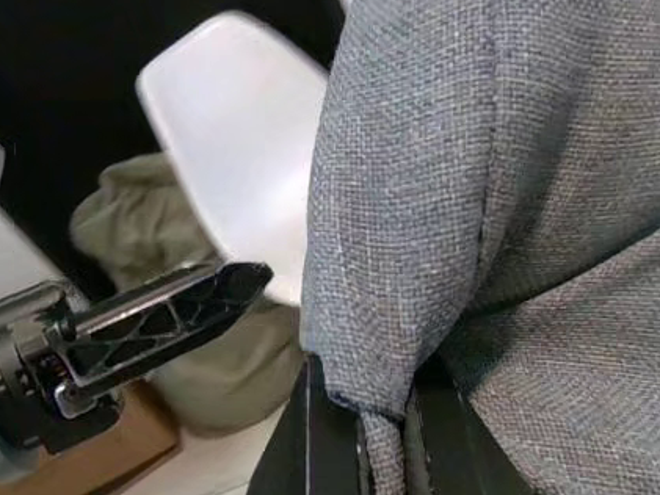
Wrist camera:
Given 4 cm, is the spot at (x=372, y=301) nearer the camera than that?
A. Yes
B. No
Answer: B.
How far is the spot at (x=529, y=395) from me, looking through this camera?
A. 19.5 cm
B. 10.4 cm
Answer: B.
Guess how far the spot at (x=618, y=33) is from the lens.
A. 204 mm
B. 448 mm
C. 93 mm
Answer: C.
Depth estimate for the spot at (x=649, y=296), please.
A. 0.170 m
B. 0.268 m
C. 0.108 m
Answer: C.
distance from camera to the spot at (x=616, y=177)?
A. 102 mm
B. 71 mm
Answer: A.
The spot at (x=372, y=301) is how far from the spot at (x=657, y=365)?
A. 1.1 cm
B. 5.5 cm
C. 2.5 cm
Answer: B.
